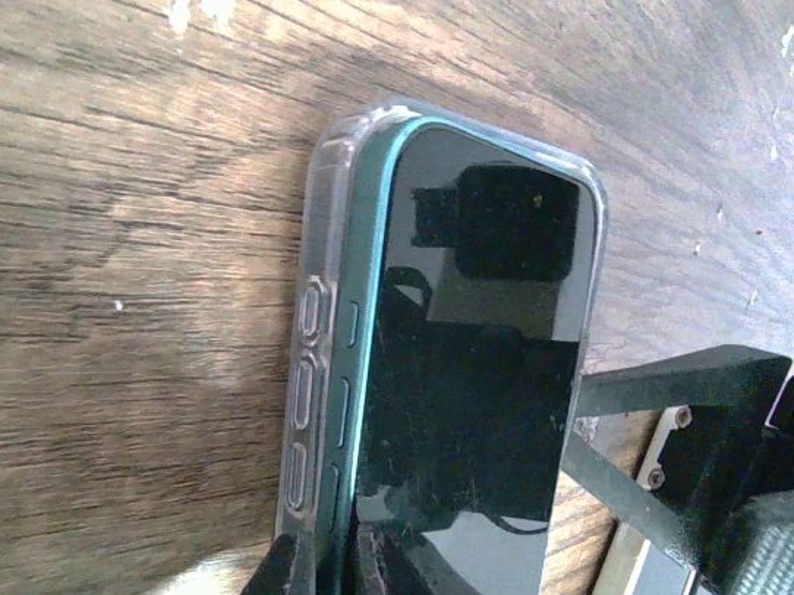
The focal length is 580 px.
The gripper must shift which way to line up with the phone located at (453, 227), left or right?
right

How far ahead of the fingertips, along the gripper's axis, is the phone located at (453, 227) in inches? Number only.
0.9

Which vertical way does the arm shift, in its camera's picture, to aim straight at the phone located at (453, 227)?
up

